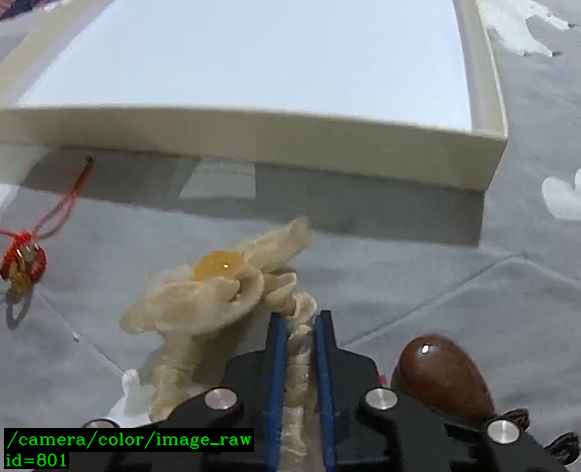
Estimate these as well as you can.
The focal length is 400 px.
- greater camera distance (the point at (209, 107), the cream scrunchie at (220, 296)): the point at (209, 107)
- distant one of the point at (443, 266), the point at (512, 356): the point at (443, 266)
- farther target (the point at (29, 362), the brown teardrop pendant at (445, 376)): the point at (29, 362)
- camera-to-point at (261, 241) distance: 13.1 cm
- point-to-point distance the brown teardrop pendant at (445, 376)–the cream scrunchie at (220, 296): 7.7 cm
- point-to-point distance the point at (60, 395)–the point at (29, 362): 2.4 cm
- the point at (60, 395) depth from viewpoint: 13.2 cm
